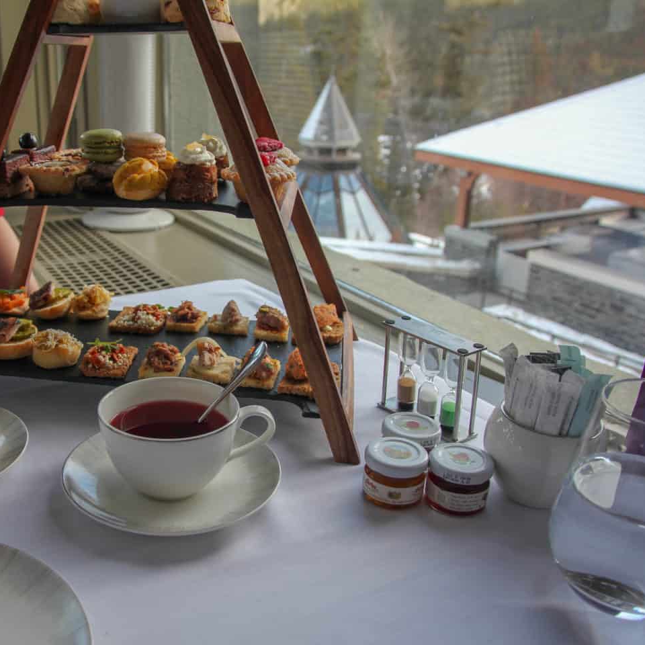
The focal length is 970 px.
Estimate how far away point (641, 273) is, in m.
0.970
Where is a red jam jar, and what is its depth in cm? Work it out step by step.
Position in the image: (459, 479)
Edge pixels: (453, 514), (462, 444)
Apparent size = sqrt((462 - 453)^2 + (514 - 444)^2) = 71 px
True size: about 5.0 cm
Depth = focal length * true size / apparent size = 970 * 5.0 / 71 = 68.3 cm
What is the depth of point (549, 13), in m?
1.024
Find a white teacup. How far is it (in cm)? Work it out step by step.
Position in the image: (176, 453)
Edge pixels: (104, 440), (273, 434)
Apparent size = sqrt((273 - 104)^2 + (440 - 434)^2) = 169 px
True size: about 11.6 cm
Depth = focal length * true size / apparent size = 970 * 11.6 / 169 = 66.6 cm
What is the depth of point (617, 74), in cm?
96.0
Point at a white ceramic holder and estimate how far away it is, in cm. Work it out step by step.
Position in the image: (530, 459)
Edge pixels: (484, 433), (563, 480)
Apparent size = sqrt((563 - 484)^2 + (480 - 433)^2) = 92 px
True size: about 6.4 cm
Depth = focal length * true size / apparent size = 970 * 6.4 / 92 = 67.5 cm
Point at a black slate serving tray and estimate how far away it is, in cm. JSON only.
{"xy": [142, 346], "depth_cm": 91.3}
